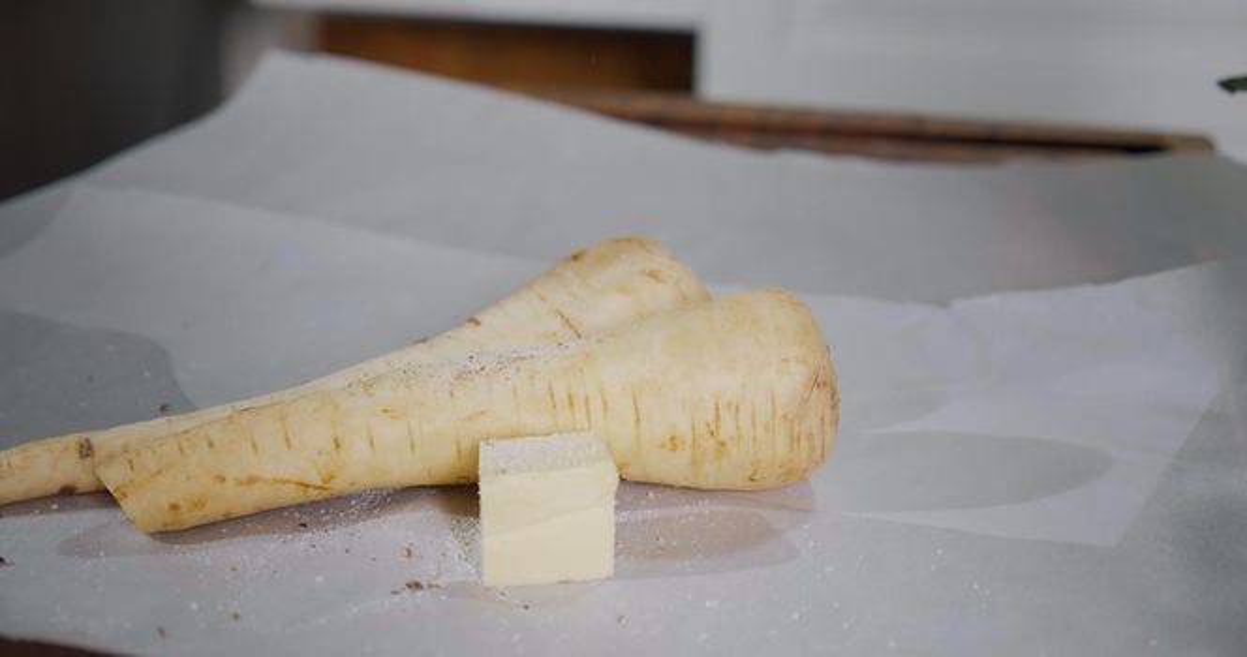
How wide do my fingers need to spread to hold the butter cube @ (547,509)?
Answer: 1.3 inches.
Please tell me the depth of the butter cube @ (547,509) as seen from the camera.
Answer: 21.3 inches.
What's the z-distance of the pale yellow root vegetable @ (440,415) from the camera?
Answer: 22.8 inches.
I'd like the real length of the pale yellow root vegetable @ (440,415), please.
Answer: 7.7 inches.
